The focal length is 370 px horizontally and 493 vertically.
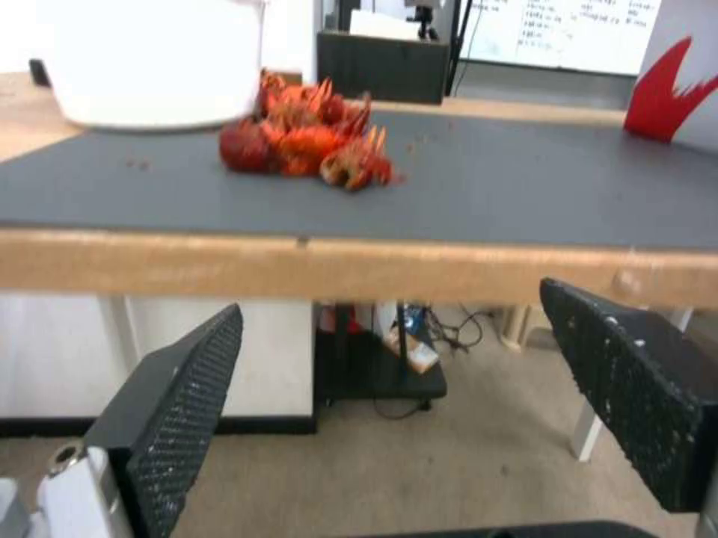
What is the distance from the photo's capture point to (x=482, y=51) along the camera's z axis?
2.36 meters

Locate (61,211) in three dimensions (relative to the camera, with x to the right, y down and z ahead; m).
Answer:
(-0.148, -0.024, 0.181)

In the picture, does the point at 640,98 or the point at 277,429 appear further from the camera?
the point at 277,429

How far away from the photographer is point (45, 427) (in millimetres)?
1019

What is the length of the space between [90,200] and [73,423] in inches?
43.70

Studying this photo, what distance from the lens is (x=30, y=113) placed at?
37.0 cm

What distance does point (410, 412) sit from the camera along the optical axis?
1.18m

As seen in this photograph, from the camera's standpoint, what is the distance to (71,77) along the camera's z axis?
0.997ft

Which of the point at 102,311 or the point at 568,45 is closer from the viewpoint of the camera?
the point at 102,311

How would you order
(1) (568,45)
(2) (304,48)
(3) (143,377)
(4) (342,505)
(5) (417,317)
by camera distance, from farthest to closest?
(1) (568,45)
(5) (417,317)
(4) (342,505)
(2) (304,48)
(3) (143,377)

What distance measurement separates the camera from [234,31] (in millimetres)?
328

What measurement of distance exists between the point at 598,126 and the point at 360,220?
558 millimetres

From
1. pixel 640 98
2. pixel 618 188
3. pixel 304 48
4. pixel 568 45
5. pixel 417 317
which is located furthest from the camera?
pixel 568 45

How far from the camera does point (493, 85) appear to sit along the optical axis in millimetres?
2673

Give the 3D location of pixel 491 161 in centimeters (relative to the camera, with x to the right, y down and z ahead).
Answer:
(12.4, -7.7, 33.0)

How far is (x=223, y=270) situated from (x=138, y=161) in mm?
138

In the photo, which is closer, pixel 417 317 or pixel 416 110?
pixel 416 110

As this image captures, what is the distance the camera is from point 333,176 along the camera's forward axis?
23.7 cm

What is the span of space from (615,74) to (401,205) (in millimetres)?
3052

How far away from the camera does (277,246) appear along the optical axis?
6.76 inches

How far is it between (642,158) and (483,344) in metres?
1.16

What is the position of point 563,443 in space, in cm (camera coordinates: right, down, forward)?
(65.5, 40.1, 113.0)

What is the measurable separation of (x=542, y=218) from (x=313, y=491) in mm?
896
